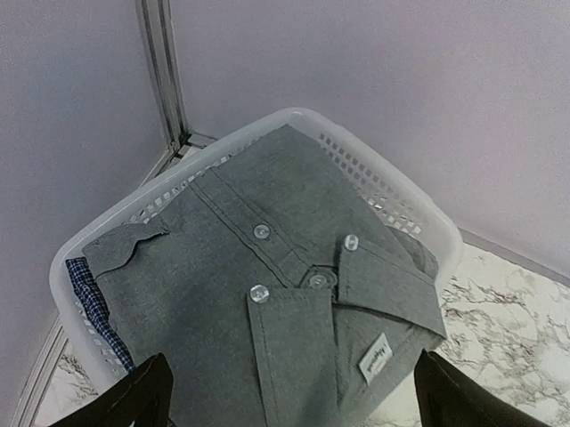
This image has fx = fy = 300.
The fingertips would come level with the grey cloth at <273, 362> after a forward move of 0.052 metres.
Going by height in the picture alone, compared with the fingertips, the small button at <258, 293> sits higher.
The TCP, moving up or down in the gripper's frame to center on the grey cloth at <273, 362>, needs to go 0.058 metres down.
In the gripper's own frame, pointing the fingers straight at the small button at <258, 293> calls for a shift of 0.021 metres to the left and 0.032 metres down.
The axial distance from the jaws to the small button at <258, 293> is 0.086 metres.
